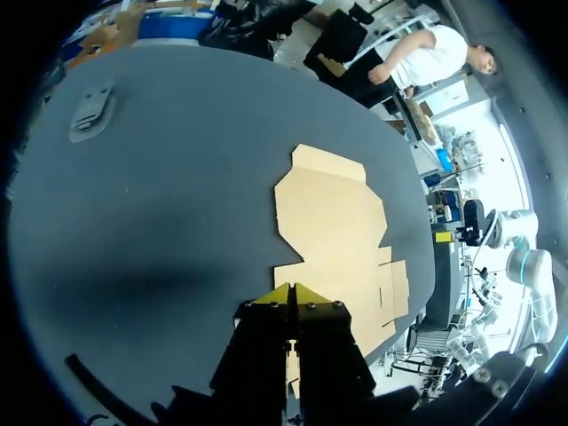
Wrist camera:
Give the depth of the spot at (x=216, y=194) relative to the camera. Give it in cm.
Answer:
About 20.9 cm from the camera.
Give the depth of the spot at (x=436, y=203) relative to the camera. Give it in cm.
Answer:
About 288.5 cm from the camera.
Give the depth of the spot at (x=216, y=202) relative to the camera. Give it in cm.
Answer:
About 20.7 cm from the camera.
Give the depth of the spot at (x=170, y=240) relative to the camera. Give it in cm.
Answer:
About 17.0 cm from the camera.
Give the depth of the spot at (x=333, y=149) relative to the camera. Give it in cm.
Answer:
About 34.6 cm from the camera.
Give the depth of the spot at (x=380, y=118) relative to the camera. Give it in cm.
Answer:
About 55.6 cm from the camera.
